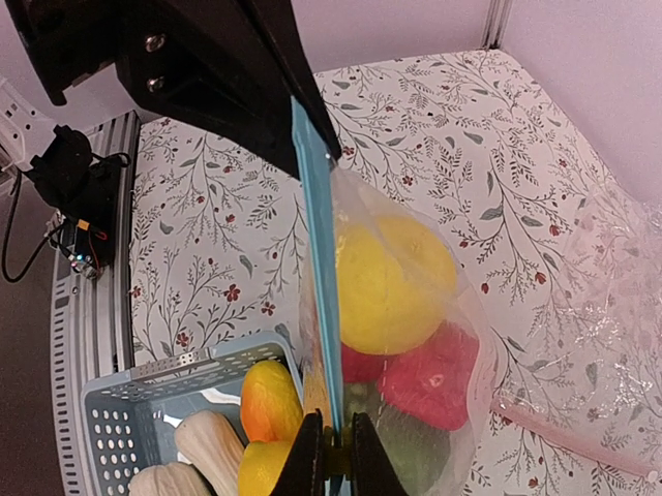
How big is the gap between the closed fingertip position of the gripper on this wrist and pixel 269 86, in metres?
0.095

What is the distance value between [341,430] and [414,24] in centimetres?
68.5

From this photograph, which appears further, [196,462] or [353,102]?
[353,102]

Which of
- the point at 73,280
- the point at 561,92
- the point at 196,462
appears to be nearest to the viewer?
the point at 196,462

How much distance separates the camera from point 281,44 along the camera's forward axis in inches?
3.25

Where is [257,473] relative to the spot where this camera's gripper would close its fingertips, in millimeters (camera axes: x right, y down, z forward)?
(-52, 102, 108)

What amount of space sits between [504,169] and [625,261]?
0.213m

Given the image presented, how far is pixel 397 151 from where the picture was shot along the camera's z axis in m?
0.456

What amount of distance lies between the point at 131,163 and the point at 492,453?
619 mm

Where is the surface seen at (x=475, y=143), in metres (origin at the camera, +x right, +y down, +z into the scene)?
(0.202, -0.145, 0.457)

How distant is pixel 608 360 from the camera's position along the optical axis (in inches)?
12.00

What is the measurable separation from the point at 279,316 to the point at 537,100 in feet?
1.761

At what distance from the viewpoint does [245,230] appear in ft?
1.353

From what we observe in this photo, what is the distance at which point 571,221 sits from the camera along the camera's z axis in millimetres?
390

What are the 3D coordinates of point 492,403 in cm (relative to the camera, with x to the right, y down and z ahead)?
(16.0, 15.7, 30.3)

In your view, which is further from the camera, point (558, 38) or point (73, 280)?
point (558, 38)

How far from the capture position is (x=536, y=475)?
0.261 metres

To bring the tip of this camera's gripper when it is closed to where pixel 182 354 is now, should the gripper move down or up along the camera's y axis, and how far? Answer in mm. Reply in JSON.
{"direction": "down", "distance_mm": 37}

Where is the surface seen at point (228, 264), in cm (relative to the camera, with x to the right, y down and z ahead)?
(-12.0, 2.1, 39.3)

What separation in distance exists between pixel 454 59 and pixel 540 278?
0.427 meters

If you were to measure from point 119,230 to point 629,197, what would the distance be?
745 mm

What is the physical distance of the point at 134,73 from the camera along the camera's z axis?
94 millimetres

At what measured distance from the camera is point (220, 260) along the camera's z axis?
396 mm

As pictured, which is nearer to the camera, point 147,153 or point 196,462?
point 196,462

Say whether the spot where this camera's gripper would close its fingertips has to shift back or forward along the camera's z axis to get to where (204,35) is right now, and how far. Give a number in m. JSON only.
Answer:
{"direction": "back", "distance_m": 0.022}

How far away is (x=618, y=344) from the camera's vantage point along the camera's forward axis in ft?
1.020

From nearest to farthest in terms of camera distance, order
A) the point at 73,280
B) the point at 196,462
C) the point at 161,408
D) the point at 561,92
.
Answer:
the point at 196,462
the point at 161,408
the point at 73,280
the point at 561,92
